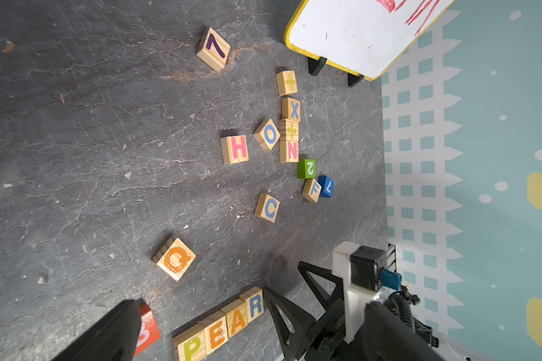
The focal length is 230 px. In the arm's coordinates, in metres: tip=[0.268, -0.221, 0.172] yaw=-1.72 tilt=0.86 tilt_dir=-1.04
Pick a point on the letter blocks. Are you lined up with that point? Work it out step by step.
Letter blocks: at (218, 335)
Where the gripper would land, going straight down: (132, 246)
Offset right in the picture ≈ 0.085 m
Offset up in the picture ≈ -0.103 m
Picture right, in the arm's axes = (cos(yaw), sin(yaw)) = (cos(-1.72), sin(-1.72)) = (-0.149, -0.989)
Picture up, in the arm's axes = (-sin(yaw), cos(yaw)) = (0.989, -0.149)
Move = offset right × picture right + offset up × picture up = 0.085 × (-0.149, -0.989) + (-0.103) × (0.989, -0.149) = (-0.115, -0.069) m
Goal = tip + move = (0.268, -0.221) + (-0.115, -0.069) = (0.153, -0.290) m
Distance to move = √((-0.115)² + (-0.069)²) = 0.134 m
Lined up (within 0.02 m)? 0.134 ≥ 0.02, so no
